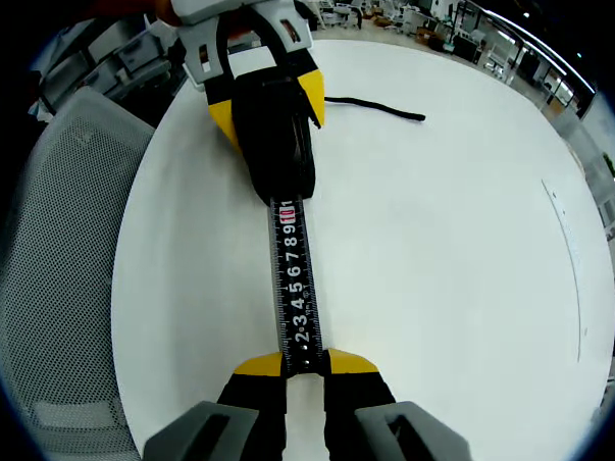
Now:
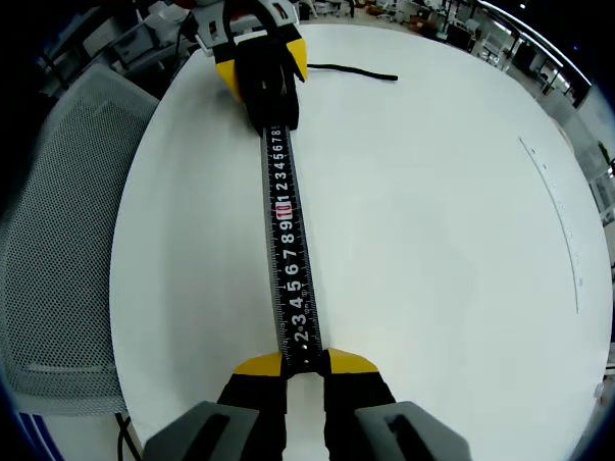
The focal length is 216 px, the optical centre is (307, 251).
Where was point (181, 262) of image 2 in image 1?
[186, 355]
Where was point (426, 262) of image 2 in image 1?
[442, 362]
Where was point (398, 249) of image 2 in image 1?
[416, 353]
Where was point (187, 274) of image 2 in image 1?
[194, 368]
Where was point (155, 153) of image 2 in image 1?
[147, 207]
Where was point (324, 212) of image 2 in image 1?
[342, 317]
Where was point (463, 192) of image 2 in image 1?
[489, 273]
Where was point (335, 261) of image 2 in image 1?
hidden
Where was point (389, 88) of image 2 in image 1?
[415, 131]
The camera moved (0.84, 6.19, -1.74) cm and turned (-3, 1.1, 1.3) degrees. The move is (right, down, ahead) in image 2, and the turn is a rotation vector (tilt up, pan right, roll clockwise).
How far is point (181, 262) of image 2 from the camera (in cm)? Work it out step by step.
In image 1: (186, 355)
Lens distortion: too large to triangulate
Depth by eye ≈ 14.5 cm
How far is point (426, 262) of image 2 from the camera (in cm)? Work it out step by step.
In image 1: (442, 362)
Lens distortion: too large to triangulate
Depth by eye ≈ 13.9 cm
